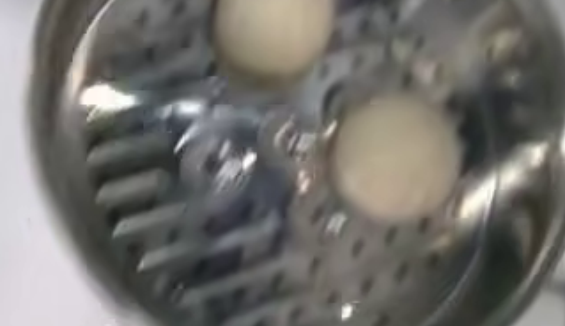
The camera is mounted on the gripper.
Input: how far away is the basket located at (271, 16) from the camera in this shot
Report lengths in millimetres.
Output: It's about 349 mm away.
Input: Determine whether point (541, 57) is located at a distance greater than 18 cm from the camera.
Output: Yes
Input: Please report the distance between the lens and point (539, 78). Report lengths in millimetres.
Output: Somewhere near 352 mm.
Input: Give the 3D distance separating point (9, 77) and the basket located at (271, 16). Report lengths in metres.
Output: Roughly 0.263 m in a straight line.
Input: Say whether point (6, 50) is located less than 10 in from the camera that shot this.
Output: No
